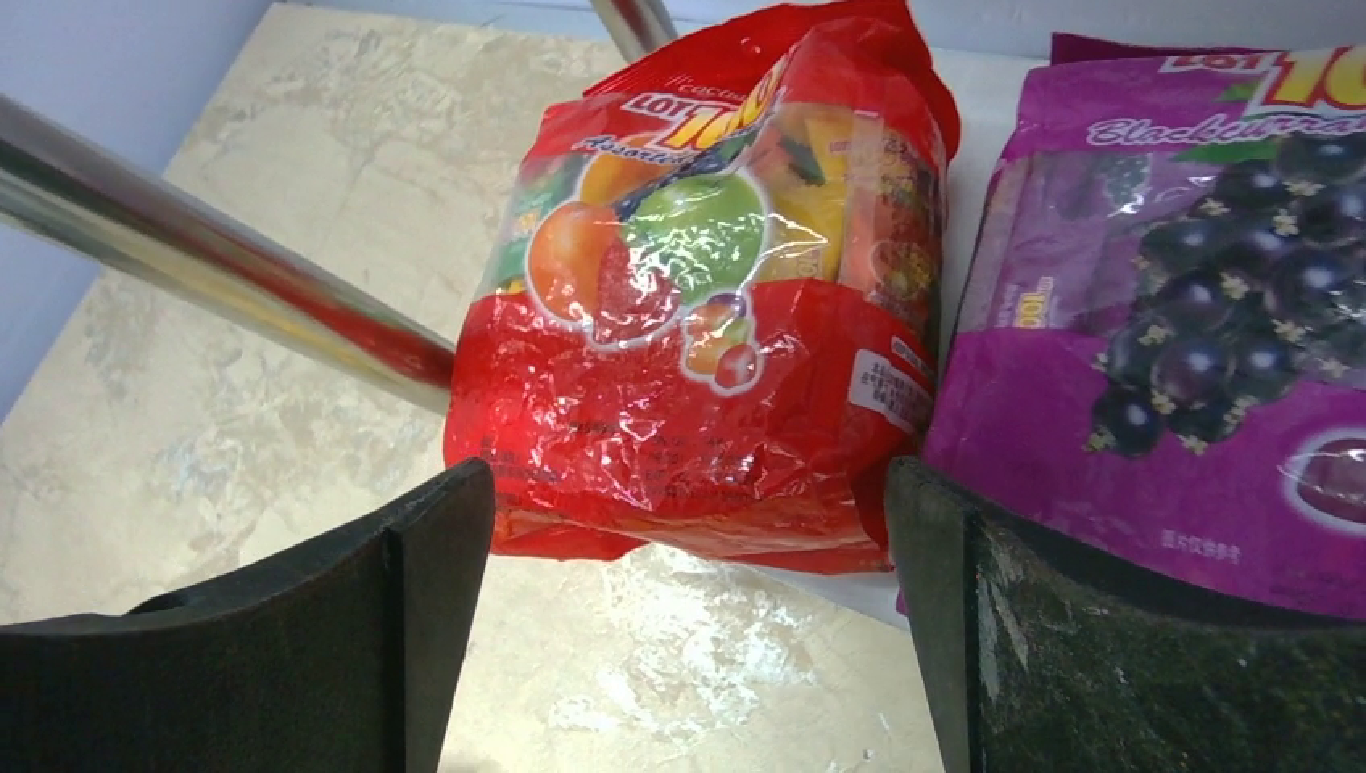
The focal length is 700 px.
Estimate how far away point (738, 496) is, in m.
0.157
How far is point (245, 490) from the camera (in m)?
0.408
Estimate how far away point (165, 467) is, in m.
0.440
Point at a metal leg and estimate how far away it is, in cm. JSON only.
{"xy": [78, 197], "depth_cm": 13.2}
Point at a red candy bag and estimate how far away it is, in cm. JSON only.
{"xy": [695, 377], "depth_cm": 16.9}
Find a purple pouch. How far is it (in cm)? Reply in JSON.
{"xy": [1150, 409], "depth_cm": 14.1}
